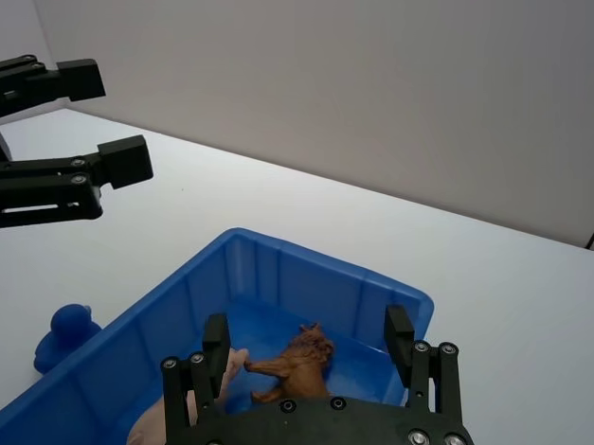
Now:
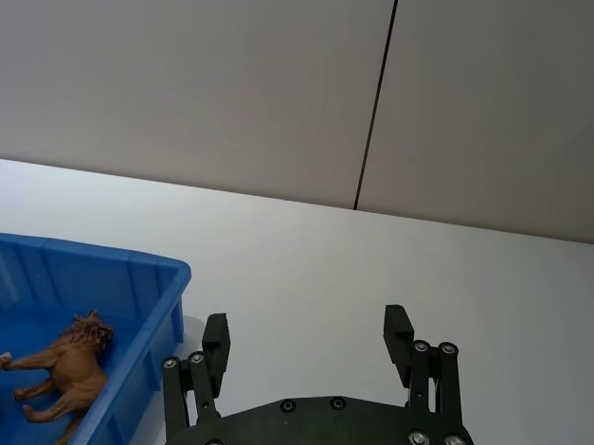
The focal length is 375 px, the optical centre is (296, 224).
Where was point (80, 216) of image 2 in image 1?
[285, 213]
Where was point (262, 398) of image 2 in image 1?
out of view
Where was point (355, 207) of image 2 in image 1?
[588, 246]
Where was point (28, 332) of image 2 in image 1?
[252, 328]
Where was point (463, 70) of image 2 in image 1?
out of view
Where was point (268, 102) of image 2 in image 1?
[505, 112]
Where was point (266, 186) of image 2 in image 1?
[476, 206]
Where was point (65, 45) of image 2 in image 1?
[295, 46]
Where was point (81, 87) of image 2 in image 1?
[300, 86]
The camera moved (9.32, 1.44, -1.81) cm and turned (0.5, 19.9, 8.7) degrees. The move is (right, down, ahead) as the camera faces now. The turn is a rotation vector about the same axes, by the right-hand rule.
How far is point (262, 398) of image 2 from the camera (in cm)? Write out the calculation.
Match in image 1: out of view, so can't triangulate
Depth ≈ 28.9 cm
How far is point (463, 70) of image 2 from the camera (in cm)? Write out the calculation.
Match in image 1: out of view, so can't triangulate
Depth ≈ 42.6 cm
